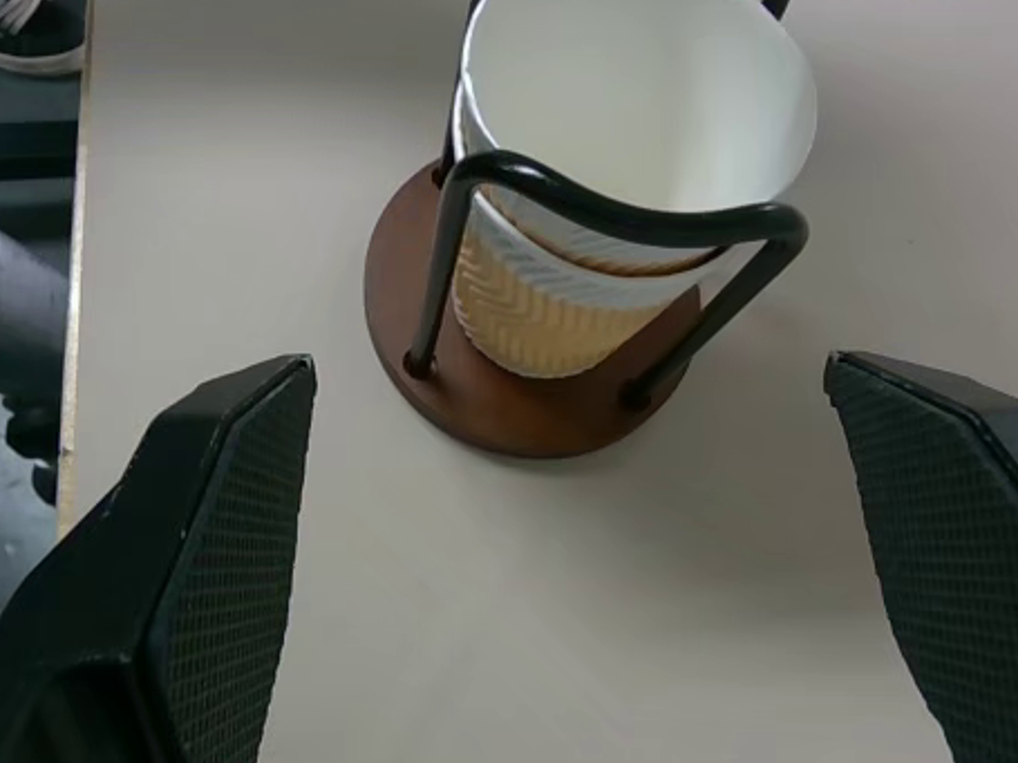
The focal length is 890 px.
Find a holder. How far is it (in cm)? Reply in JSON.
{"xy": [497, 410], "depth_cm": 26.2}
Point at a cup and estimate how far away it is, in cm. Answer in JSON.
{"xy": [620, 66], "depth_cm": 21.3}
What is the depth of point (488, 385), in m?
0.26
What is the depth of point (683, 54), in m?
0.21
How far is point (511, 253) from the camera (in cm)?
19.2
